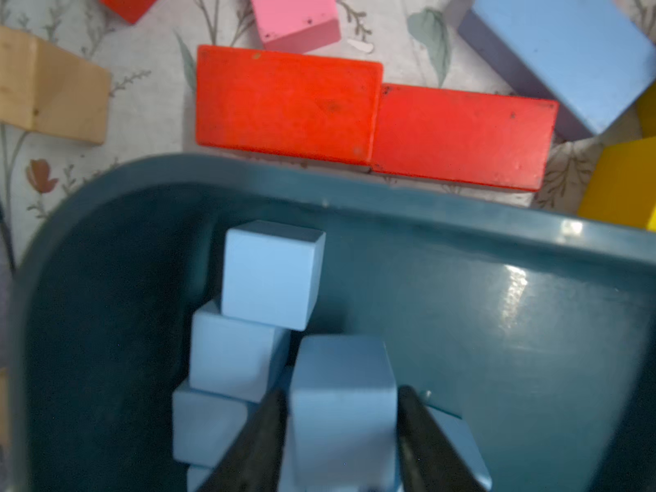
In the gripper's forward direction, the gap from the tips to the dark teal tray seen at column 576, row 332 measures 2 centimetres.
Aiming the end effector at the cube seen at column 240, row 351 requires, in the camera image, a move up.
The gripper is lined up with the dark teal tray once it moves 9 centimetres right and 1 centimetre up.
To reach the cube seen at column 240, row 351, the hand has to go left.
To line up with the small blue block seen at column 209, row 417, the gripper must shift left.
